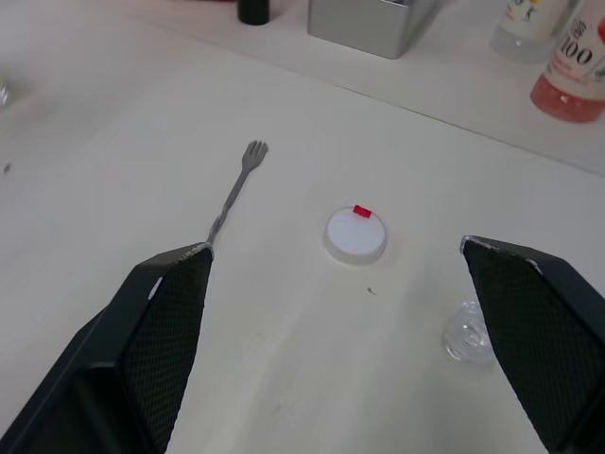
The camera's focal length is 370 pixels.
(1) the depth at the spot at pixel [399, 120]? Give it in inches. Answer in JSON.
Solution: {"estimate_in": 12.6}
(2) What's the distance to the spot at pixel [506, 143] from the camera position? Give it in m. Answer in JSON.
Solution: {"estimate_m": 0.313}
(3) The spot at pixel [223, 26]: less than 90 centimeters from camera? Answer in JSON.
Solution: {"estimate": true}
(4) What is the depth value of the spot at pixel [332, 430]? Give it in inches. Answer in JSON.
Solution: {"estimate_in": 6.6}
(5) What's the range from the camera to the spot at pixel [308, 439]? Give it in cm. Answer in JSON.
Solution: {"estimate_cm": 16.5}
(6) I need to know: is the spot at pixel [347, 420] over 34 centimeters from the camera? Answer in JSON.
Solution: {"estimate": false}
